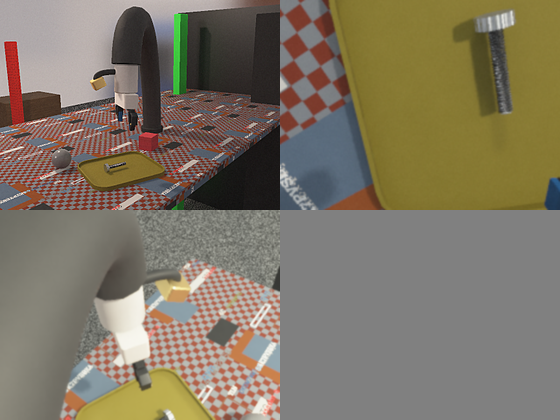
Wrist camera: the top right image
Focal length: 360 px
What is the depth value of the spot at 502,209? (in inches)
11.0 in, roughly.
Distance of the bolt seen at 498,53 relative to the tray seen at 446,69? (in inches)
It comes to 1.4 in.
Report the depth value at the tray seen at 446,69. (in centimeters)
24.9 cm.
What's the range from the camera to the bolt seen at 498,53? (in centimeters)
It's roughly 23.1 cm from the lens.
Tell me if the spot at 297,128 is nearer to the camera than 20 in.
Yes
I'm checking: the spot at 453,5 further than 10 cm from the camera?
Yes
